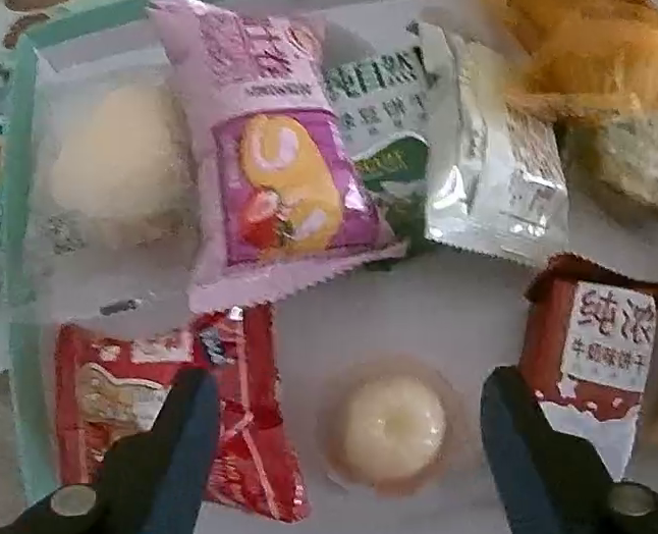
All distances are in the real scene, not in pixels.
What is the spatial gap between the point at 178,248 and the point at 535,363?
11.8 centimetres

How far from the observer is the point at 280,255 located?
0.17 metres

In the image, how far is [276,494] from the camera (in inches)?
6.67

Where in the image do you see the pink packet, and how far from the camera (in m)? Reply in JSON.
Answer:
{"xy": [272, 144], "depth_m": 0.168}

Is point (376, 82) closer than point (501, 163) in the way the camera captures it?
No

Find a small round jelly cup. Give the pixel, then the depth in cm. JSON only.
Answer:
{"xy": [392, 424], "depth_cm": 17.0}

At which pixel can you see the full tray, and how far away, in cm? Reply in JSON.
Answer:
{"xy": [396, 316], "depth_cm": 21.5}

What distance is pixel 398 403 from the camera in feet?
0.56

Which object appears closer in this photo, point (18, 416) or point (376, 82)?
point (18, 416)

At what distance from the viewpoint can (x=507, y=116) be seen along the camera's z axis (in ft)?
0.62

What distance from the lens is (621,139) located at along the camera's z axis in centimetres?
20.3

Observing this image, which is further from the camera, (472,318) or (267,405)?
(472,318)

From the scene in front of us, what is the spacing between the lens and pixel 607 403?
178mm

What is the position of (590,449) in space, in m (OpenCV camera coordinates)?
(0.041, 0.029, 0.090)

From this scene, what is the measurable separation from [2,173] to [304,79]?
11.7 cm

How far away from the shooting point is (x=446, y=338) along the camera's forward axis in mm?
212

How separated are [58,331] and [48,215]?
0.147ft

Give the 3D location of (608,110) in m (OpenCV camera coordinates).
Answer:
(0.088, -0.048, 0.178)

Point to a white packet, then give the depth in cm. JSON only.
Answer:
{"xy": [496, 174], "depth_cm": 18.1}

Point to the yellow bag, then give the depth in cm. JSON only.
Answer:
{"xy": [593, 21], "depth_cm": 17.1}

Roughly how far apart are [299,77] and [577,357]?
0.12 metres

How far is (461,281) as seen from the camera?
0.710 ft

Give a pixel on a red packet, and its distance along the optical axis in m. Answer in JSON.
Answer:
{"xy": [251, 425], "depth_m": 0.176}
